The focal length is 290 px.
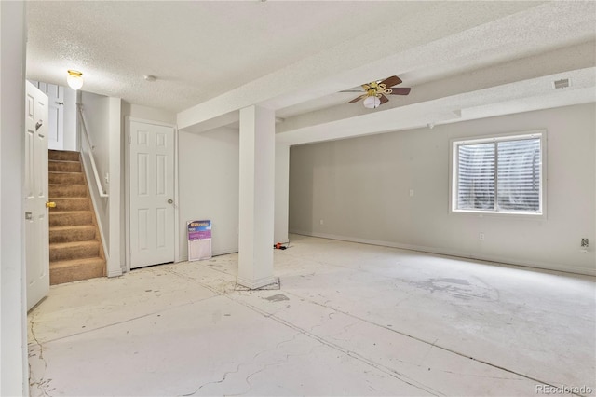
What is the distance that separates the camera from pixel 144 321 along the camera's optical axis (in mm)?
2619

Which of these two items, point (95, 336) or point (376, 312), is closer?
point (95, 336)

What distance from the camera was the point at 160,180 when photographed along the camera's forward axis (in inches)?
177

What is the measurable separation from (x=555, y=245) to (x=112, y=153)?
665 cm

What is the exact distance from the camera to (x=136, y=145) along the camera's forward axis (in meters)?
4.27

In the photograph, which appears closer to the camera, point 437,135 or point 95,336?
point 95,336

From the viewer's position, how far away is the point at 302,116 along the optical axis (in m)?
4.99

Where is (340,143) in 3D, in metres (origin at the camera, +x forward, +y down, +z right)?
(7.14, -1.37, 1.05)

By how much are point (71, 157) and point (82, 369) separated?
172 inches

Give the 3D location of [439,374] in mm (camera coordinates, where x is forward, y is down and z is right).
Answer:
(1900, 1153, 926)

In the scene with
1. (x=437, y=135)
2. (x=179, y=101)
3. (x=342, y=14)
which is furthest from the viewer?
(x=437, y=135)

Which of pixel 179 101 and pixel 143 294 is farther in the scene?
pixel 179 101

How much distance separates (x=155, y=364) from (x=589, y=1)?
138 inches

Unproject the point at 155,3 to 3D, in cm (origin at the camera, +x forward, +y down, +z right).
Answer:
(198, -134, -98)

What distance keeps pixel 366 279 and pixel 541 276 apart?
254 centimetres

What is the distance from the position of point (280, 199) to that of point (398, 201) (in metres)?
2.54

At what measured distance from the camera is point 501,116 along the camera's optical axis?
485cm

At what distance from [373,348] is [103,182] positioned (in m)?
4.18

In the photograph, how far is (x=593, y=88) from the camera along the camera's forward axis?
3.44 meters

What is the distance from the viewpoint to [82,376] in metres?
1.85

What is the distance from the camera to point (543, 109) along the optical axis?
448 centimetres

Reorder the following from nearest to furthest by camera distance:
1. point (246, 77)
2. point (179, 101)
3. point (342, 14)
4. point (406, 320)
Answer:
point (342, 14) → point (406, 320) → point (246, 77) → point (179, 101)

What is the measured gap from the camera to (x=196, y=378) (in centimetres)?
183
